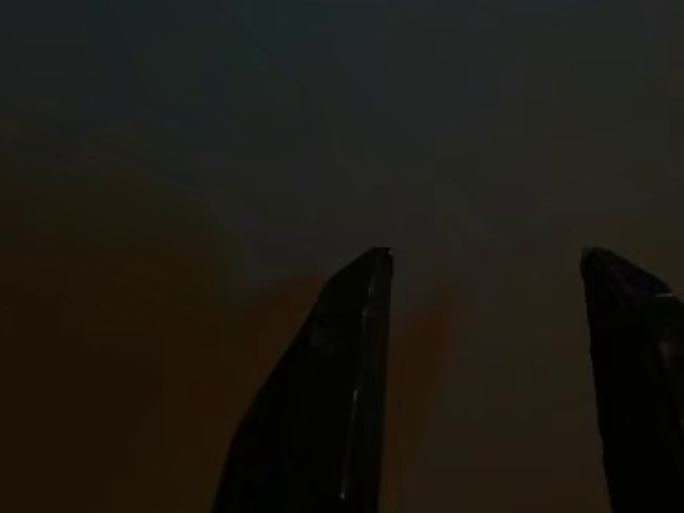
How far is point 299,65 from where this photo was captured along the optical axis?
0.111m

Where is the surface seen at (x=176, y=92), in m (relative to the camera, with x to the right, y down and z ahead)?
(-0.023, -0.023, 0.108)

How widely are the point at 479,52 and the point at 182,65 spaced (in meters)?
0.046

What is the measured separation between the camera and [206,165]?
0.115m

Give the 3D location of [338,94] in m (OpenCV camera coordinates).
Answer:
(0.000, -0.025, 0.115)

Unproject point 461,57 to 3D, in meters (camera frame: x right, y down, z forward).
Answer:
(0.019, -0.032, 0.117)

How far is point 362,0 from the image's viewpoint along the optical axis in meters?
0.108

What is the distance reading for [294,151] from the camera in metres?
0.118

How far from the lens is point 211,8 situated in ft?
0.339

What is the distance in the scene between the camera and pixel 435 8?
111mm

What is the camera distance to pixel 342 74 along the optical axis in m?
0.113

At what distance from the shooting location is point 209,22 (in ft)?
0.342

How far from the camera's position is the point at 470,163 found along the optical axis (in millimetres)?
128
